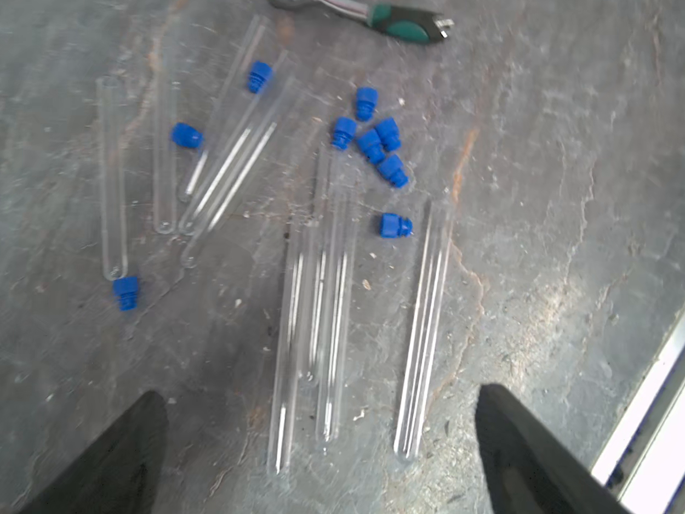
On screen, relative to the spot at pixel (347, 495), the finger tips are higher.
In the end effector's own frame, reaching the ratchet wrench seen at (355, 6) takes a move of 3.0 centimetres to the right, 8.9 centimetres up and 26.7 centimetres forward.
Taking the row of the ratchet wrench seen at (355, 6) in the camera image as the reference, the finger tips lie below it.
